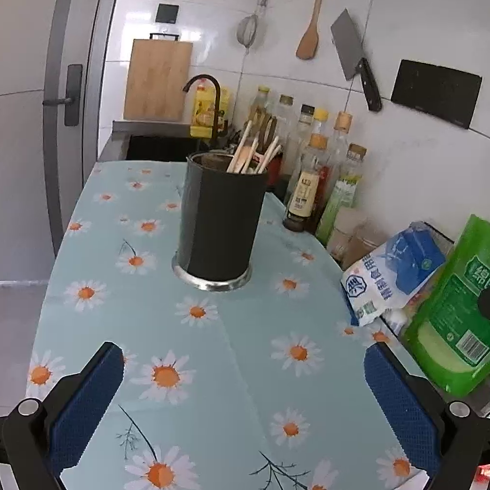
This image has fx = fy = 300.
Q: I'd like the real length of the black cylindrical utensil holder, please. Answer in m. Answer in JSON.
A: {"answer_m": 0.194}
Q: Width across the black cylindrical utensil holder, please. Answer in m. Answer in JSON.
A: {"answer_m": 0.100}
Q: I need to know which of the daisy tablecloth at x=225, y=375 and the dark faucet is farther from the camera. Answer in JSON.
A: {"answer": "dark faucet"}
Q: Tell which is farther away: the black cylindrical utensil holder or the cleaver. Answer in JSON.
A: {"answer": "cleaver"}
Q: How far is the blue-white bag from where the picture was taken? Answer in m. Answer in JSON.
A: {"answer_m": 0.416}
